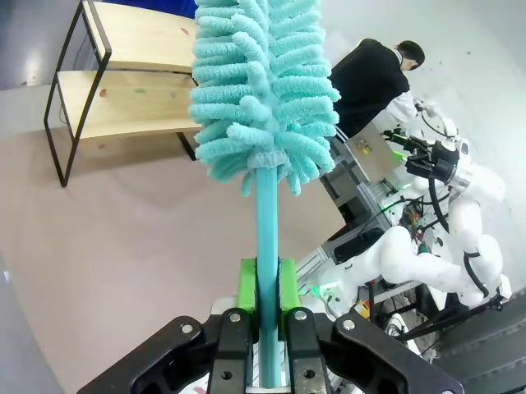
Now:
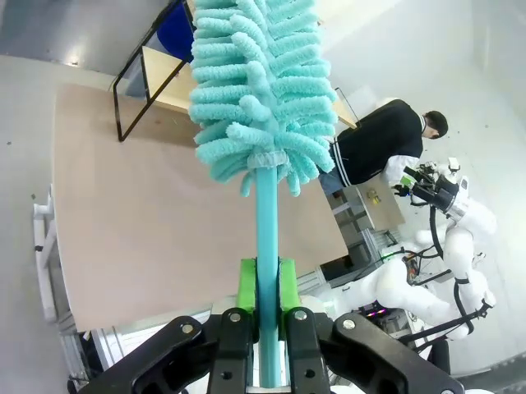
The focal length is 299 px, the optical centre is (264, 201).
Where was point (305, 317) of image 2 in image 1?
on the gripper
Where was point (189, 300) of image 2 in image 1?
hidden
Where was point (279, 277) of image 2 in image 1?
on the gripper
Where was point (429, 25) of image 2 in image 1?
out of view
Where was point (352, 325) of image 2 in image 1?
on the gripper
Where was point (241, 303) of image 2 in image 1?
on the gripper
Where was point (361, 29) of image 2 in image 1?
out of view
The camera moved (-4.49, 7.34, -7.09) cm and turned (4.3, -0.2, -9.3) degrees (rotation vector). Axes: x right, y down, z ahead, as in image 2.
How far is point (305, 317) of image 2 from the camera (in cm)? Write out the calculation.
In image 1: it moves with the camera, so can't triangulate
Estimated depth ≈ 10.5 cm
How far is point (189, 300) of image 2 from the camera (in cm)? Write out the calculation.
In image 1: hidden, so can't triangulate
Estimated depth ≈ 64.1 cm
